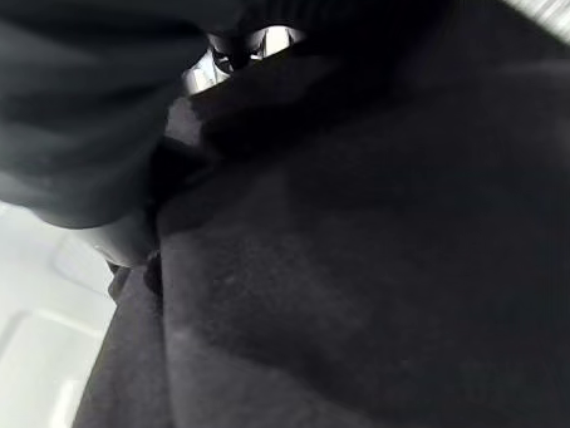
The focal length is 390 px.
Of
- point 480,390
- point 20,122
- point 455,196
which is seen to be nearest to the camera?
point 20,122

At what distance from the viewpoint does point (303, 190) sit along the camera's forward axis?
0.304 ft

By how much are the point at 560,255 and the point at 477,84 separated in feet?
0.165

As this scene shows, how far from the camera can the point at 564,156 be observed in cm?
10.1

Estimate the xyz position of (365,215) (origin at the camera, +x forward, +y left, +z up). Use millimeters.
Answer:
(90, -18, 0)

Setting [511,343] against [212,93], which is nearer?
[511,343]

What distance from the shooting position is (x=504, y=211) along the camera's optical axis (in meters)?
0.098

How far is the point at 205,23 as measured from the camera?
0.065 metres

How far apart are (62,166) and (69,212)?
18mm

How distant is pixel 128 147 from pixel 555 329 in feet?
0.291

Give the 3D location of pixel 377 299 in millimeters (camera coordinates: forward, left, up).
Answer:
(79, -18, -17)

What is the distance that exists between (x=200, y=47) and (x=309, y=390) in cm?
6.2

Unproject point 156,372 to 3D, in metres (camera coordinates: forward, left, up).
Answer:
(0.091, 0.031, -0.038)

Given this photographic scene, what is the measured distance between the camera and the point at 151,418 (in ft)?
0.288

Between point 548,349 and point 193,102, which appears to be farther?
point 193,102

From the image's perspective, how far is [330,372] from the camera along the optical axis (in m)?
0.072

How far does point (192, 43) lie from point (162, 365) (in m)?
0.070

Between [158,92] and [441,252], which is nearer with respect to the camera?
[158,92]

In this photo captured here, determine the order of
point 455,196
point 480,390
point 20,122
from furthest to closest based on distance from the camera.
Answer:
point 455,196
point 480,390
point 20,122

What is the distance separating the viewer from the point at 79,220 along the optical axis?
2.92 inches

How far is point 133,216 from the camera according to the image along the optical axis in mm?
85

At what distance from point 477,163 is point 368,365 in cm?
6.0

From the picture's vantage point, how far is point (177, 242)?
0.086 meters
